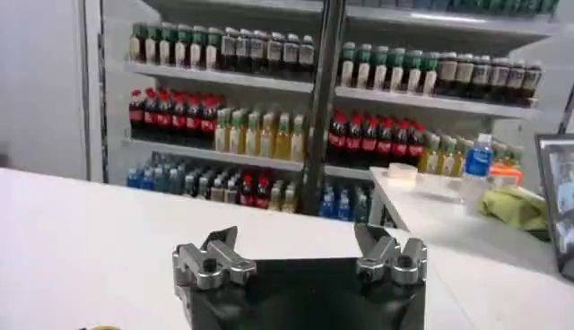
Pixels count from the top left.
> how about point (477, 58), is it farther than 0.8 m from the camera
Write 1 for yes and 0 for no.
1
> Length of the straight line joining point (428, 53) and point (415, 161) in m? Tell me briefly.
Around 0.48 m, point to point.
> How far off is point (47, 259) from whoever took this picture in m? Tell me briefly.
Looks like 0.40 m.
